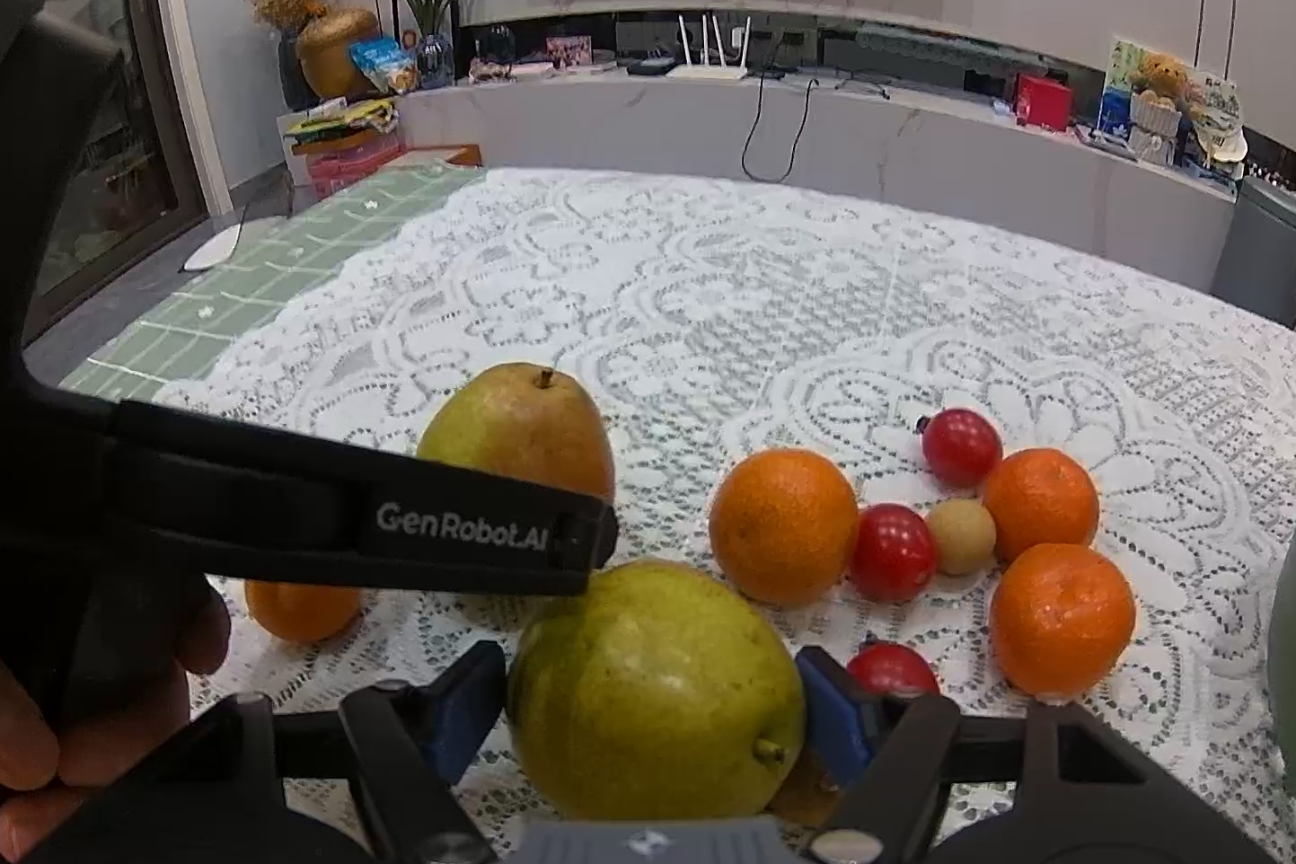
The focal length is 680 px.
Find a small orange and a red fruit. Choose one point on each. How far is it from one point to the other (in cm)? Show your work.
Small orange: pixel (783, 514), depth ~ 18.9 cm
Red fruit: pixel (893, 559), depth ~ 19.7 cm
Gap in the image plane ~ 3.9 cm
Depth gap = 19.7 - 18.9 = 0.8 cm
Total distance = sqrt(gap in the image plane**2 + depth gap**2) = sqrt(3.9**2 + 0.8**2) = 4.0 cm
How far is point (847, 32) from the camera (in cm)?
146.3
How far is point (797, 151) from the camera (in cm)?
149.9
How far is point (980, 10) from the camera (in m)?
1.24
